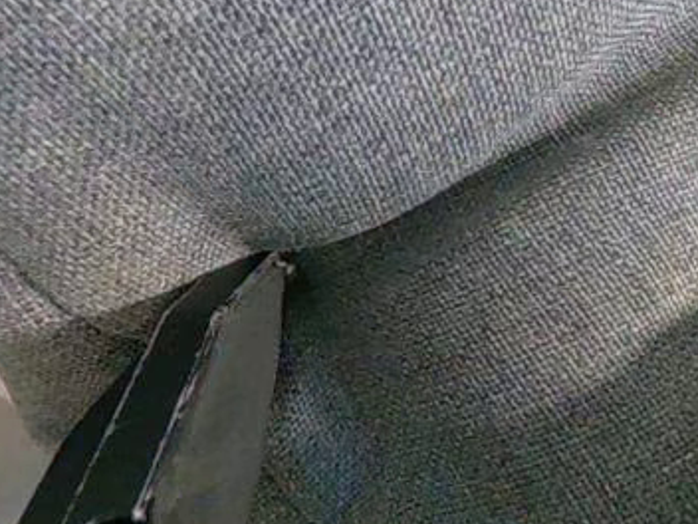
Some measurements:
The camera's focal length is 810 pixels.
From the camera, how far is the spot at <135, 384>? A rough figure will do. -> Roughly 8 cm from the viewpoint.
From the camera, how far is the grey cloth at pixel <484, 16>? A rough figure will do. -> Roughly 8 cm from the viewpoint.
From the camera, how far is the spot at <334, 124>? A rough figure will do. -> Roughly 9 cm from the viewpoint.
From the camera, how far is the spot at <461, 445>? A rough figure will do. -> Roughly 10 cm from the viewpoint.
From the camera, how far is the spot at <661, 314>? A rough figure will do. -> Roughly 10 cm from the viewpoint.
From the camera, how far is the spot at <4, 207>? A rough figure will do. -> Roughly 8 cm from the viewpoint.
